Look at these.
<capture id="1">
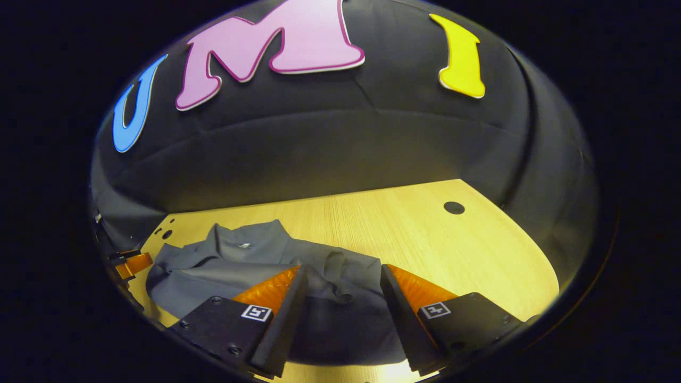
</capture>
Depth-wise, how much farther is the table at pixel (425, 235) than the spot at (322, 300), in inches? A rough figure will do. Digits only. 4
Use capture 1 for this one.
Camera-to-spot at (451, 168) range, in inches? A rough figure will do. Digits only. 17
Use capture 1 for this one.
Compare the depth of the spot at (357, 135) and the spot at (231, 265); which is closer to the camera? spot at (231, 265)
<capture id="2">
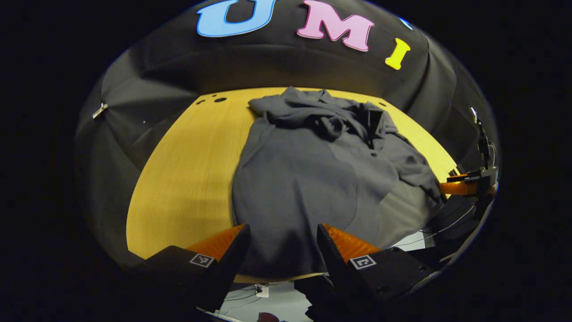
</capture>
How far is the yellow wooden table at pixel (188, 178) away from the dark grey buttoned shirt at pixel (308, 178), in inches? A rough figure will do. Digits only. 8
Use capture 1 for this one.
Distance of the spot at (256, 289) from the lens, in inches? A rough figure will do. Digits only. 4
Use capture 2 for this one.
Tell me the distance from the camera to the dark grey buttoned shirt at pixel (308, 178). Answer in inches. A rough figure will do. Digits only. 9
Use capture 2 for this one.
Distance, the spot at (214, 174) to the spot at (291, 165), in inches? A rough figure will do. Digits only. 5
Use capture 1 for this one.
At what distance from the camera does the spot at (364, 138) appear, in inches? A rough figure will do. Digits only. 13
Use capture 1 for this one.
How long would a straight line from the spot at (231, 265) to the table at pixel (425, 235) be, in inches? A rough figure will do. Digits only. 14
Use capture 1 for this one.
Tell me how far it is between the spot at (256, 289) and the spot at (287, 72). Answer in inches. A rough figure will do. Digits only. 13
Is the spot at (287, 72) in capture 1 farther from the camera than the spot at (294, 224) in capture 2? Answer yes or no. Yes
